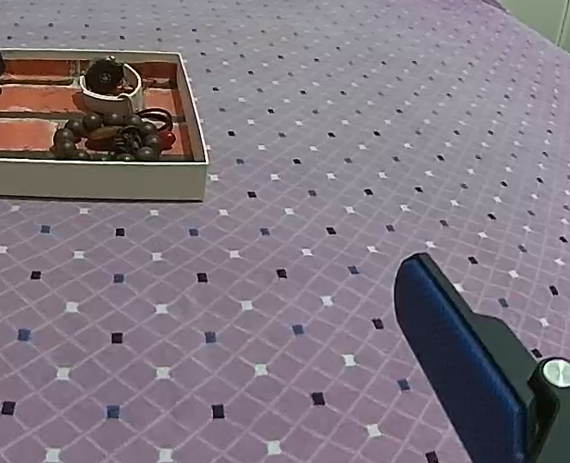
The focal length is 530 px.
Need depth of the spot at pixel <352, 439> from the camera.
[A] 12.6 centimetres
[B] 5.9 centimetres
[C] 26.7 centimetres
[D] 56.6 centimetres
[C] 26.7 centimetres
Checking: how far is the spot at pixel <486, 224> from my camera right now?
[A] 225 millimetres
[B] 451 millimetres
[B] 451 millimetres
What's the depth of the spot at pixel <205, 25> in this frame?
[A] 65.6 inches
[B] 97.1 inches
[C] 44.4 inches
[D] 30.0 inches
[D] 30.0 inches
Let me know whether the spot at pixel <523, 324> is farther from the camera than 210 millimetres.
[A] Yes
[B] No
[A] Yes
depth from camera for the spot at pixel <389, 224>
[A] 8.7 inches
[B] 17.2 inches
[B] 17.2 inches
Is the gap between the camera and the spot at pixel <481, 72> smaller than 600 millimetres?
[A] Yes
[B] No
[B] No
